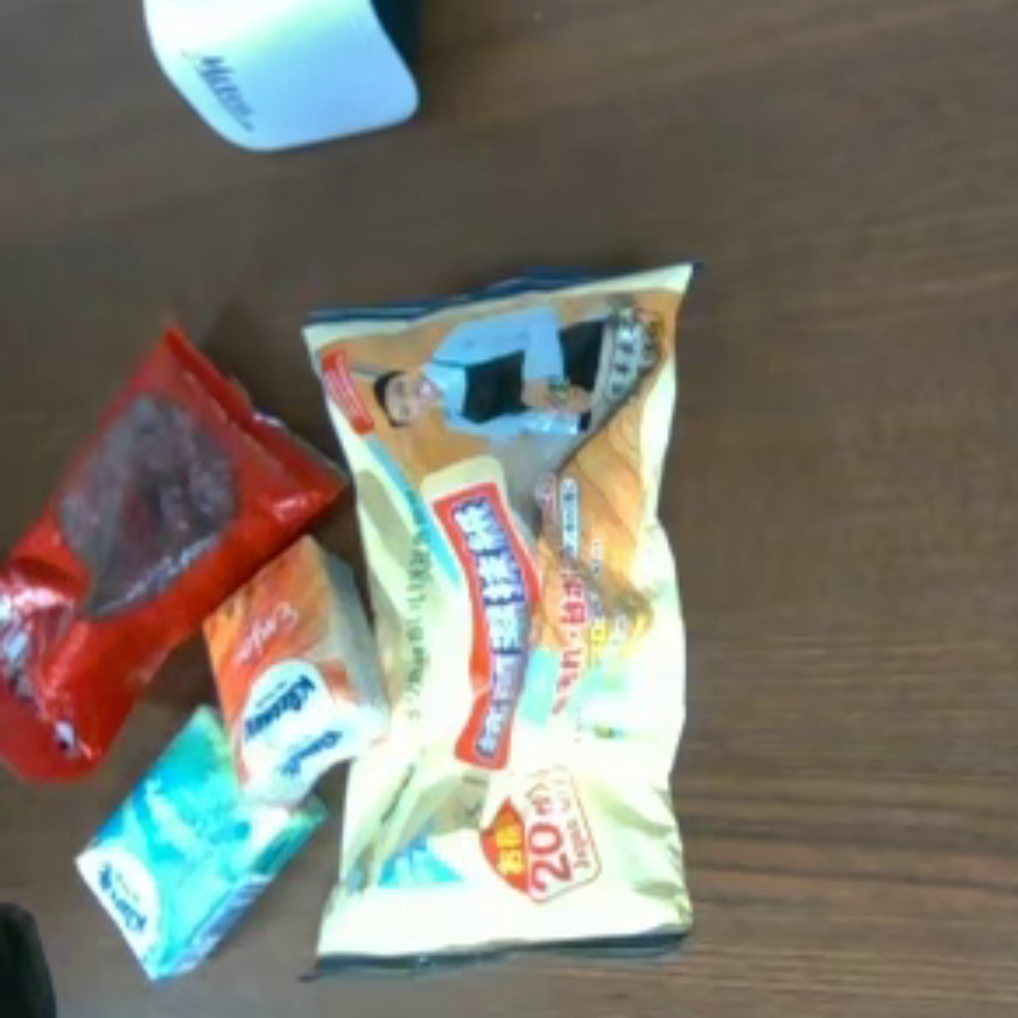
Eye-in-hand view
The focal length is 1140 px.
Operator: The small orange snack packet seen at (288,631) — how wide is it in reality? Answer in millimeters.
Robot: approx. 53 mm
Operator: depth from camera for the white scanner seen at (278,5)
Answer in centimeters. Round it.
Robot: approx. 39 cm
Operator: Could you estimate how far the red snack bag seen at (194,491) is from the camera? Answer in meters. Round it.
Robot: approx. 0.39 m
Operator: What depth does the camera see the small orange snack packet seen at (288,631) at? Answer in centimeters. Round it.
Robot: approx. 35 cm
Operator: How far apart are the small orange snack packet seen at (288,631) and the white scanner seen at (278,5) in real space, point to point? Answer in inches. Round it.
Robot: approx. 8 in
